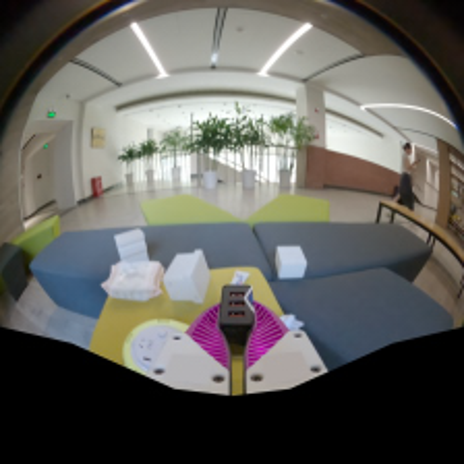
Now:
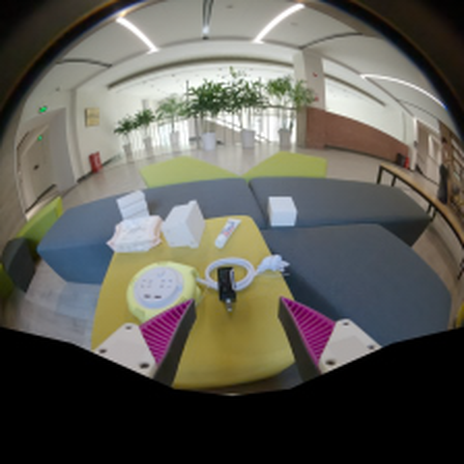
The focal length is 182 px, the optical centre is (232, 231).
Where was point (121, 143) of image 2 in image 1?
[123, 172]
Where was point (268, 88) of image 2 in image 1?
[270, 125]
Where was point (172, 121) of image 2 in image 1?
[175, 155]
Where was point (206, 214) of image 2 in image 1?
[210, 263]
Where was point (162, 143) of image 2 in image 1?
[164, 178]
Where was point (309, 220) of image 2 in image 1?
[318, 270]
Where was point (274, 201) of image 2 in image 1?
[283, 252]
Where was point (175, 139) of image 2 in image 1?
[176, 175]
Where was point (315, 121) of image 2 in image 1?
[315, 160]
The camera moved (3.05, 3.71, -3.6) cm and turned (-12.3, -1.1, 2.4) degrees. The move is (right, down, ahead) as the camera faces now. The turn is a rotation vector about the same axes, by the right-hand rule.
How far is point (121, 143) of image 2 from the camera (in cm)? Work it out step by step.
In image 1: (123, 172)
Lens distortion: too large to triangulate
Depth by eye ≈ 501.0 cm
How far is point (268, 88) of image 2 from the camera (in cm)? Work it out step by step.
In image 1: (270, 125)
Lens distortion: too large to triangulate
Depth by eye ≈ 310.6 cm
